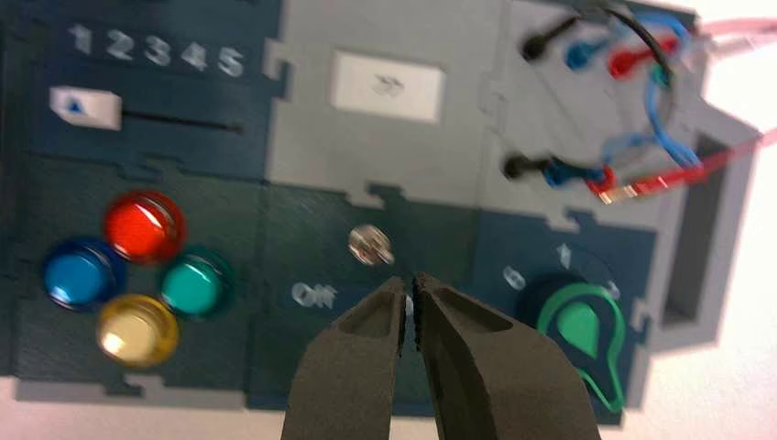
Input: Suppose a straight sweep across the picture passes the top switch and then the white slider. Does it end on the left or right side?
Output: Left.
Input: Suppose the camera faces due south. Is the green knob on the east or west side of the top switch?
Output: West.
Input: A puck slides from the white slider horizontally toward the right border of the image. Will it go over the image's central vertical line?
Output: Yes.
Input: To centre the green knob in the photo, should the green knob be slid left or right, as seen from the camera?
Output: Left.
